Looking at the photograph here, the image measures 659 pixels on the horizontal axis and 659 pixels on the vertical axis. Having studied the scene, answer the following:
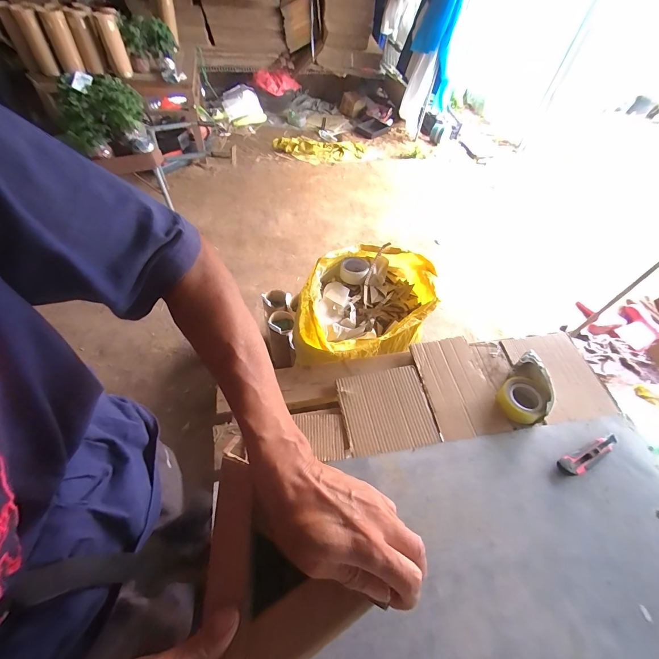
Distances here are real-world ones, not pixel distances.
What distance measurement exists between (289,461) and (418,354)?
58.8 centimetres

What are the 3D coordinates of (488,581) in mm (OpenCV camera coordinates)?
(278, 440, 553)

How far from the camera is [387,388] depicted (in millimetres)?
757

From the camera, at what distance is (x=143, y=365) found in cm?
156.2

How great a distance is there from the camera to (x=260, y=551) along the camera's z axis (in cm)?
28.0

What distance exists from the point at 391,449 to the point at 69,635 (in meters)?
0.54

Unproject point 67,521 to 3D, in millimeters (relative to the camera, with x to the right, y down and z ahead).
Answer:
(-280, 206, 339)

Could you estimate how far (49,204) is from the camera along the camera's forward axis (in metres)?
0.21

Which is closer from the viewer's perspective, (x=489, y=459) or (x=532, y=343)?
(x=489, y=459)

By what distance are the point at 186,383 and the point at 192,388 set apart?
0.148 feet

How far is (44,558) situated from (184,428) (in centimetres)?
116.2

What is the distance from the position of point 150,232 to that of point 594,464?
35.04 inches

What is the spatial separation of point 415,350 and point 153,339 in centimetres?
146.4

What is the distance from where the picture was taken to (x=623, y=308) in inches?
71.76

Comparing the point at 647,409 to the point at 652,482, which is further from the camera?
the point at 647,409

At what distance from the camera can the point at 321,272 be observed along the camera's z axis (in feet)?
2.87

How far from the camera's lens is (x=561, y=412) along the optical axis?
731 millimetres

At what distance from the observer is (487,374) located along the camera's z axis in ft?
2.59

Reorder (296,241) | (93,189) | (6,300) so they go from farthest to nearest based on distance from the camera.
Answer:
(296,241) > (93,189) > (6,300)

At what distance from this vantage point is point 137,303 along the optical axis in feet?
1.08

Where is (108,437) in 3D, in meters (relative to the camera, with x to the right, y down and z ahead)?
(-0.291, 0.142, 0.417)

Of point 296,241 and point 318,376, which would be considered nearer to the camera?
point 318,376

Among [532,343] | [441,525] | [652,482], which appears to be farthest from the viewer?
[532,343]
